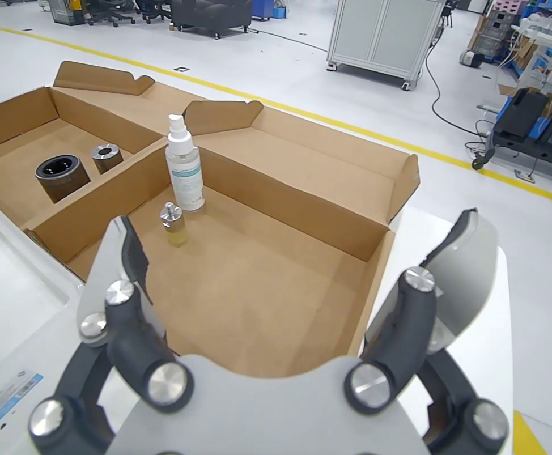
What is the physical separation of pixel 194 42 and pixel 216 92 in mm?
1615

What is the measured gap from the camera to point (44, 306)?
0.958ft

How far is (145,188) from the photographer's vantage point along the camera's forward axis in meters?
0.379

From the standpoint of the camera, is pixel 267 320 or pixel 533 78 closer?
pixel 267 320

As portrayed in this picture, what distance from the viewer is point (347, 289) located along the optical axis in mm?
331

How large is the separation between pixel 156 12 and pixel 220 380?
5132 millimetres

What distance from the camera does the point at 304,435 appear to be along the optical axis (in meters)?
0.054

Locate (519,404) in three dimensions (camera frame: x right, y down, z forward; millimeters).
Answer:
(743, 545, 805)

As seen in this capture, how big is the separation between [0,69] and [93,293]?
3.374 metres

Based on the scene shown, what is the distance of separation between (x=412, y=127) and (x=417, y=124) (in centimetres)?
7.3

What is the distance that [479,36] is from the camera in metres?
3.495

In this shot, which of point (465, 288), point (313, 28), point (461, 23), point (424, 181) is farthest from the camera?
point (461, 23)

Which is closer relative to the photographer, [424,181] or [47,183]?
[47,183]

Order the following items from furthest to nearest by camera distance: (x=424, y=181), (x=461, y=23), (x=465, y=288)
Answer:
(x=461, y=23) > (x=424, y=181) > (x=465, y=288)

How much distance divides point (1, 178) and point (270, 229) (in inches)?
16.79

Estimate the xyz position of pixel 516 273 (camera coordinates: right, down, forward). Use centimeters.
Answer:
(103.7, 20.6, 114.0)

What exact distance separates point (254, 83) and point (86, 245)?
2371mm

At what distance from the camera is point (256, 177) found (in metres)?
0.364

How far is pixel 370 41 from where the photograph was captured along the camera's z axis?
2.516m

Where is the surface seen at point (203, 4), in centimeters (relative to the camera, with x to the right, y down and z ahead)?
(-91.9, -272.3, 300.1)

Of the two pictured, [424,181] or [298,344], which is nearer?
[298,344]

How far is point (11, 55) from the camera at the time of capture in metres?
2.313

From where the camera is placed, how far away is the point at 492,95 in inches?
105.95
